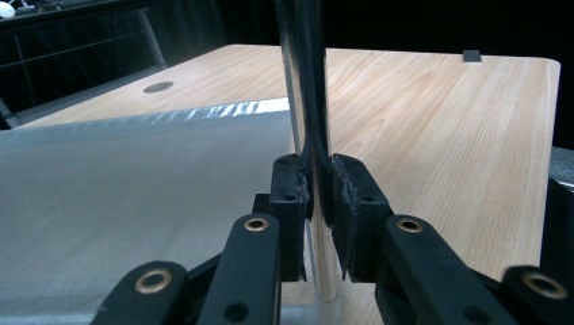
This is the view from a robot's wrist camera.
farther from lens, the point at (284,289) or the grey fabric at (136,183):
grey fabric at (136,183)
sensor-to-point at (182,171) distance (inches):
10.7
range the grey fabric at (136,183) to the point at (394,157) (inches):
9.0
the point at (394,157) depth estimate (inches):
9.7
the point at (87,156) depth estimate (inches):
12.7
the point at (48,262) observed depth (inches):
7.9
